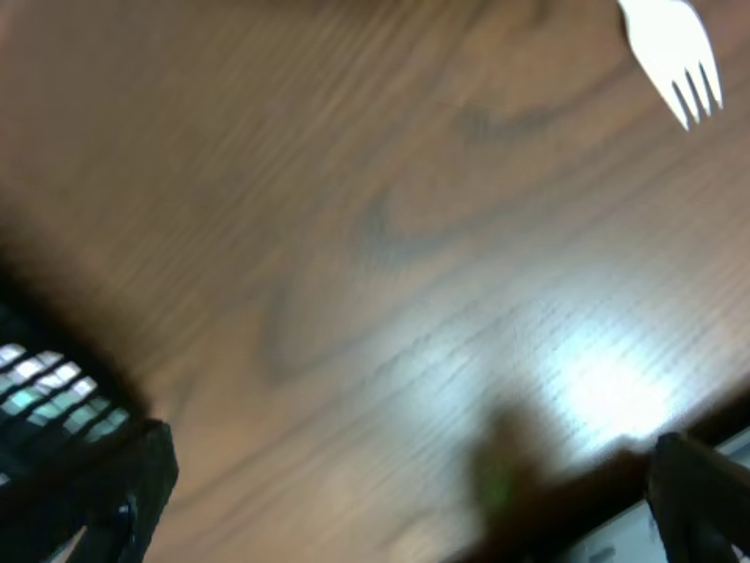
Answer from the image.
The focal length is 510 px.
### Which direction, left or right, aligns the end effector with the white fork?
Right.

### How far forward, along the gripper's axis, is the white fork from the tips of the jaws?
About 0.161 meters, forward only.

